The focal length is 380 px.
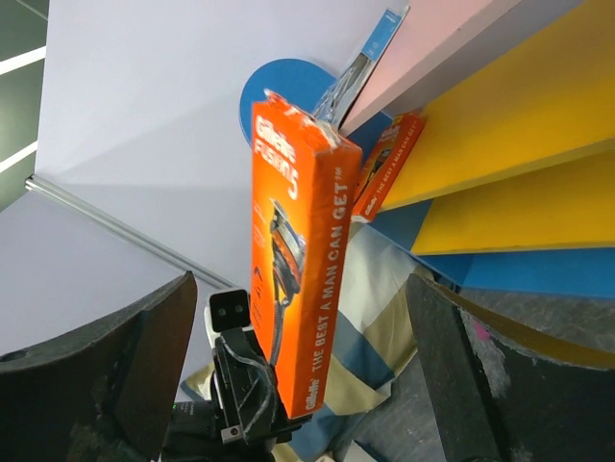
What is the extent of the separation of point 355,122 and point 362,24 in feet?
1.04

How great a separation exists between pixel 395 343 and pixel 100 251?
80.3cm

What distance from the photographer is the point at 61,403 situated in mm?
68

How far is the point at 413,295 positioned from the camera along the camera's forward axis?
143 mm

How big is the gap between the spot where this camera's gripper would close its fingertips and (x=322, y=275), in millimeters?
39

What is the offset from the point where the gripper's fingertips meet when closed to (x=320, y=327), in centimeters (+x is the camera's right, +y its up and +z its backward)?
(1.0, -3.1, -5.4)

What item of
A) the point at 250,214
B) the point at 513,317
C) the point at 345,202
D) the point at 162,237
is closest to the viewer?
the point at 345,202

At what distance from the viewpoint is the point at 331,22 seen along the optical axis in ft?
2.04

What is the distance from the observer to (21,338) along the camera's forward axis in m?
0.83

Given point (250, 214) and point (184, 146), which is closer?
point (184, 146)

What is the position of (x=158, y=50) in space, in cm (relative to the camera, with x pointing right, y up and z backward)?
(-28.2, 34.6, -71.2)

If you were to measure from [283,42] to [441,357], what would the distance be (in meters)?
0.66

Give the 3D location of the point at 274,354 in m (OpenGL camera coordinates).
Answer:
(-0.021, -0.083, -0.255)

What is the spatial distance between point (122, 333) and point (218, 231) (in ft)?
3.07

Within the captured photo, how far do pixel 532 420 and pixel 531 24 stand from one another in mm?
644

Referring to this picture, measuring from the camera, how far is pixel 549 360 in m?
0.07

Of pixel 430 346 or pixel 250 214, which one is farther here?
pixel 250 214

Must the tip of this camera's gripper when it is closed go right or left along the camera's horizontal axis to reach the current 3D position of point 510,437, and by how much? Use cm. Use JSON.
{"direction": "right", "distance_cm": 4.4}

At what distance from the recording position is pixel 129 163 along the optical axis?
917 mm

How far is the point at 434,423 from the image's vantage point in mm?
612

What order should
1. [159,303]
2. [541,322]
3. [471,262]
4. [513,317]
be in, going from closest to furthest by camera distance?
[159,303], [541,322], [513,317], [471,262]

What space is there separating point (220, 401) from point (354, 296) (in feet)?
1.41

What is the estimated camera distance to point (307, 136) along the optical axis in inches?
6.59

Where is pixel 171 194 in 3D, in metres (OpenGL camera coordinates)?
(-0.342, 0.094, -0.957)

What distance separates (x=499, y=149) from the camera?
14.45 inches

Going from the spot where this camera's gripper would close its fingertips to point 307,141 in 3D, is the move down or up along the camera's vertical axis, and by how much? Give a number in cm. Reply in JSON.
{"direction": "up", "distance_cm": 6.1}

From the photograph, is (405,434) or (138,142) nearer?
(405,434)
